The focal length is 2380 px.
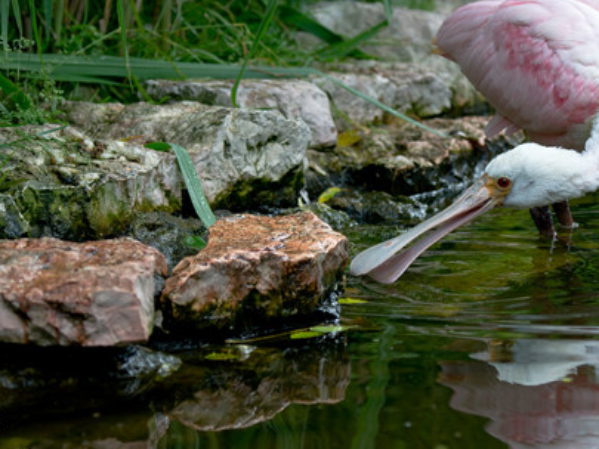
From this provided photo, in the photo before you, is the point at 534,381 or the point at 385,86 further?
the point at 385,86

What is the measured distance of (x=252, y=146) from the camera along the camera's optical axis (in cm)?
1047

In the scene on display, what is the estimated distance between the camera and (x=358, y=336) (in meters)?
8.11

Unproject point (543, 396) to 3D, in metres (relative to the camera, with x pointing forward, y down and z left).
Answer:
(6.93, 0.50, -0.71)

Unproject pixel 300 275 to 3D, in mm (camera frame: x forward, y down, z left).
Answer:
(8070, 173, -5)

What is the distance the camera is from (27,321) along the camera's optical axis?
694 cm

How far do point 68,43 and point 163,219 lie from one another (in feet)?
8.65

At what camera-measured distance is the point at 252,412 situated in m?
6.89

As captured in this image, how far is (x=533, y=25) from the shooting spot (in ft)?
35.7

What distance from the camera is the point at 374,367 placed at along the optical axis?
749 cm

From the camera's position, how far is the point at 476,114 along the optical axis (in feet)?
50.9

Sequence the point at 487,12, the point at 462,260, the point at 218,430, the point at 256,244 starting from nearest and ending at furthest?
the point at 218,430, the point at 256,244, the point at 462,260, the point at 487,12

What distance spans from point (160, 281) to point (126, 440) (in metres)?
1.46

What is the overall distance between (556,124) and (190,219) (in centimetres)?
196

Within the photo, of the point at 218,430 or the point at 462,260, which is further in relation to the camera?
the point at 462,260

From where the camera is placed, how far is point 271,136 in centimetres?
1058

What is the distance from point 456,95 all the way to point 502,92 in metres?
3.47

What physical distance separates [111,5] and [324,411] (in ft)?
19.8

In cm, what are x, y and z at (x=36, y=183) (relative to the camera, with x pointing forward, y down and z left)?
(877, -15, 97)

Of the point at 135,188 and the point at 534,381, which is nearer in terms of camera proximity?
the point at 534,381

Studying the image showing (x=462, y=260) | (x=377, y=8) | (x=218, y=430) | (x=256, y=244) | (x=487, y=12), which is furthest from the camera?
(x=377, y=8)

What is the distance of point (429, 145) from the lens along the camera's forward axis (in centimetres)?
1263

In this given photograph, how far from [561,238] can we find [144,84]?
8.11ft
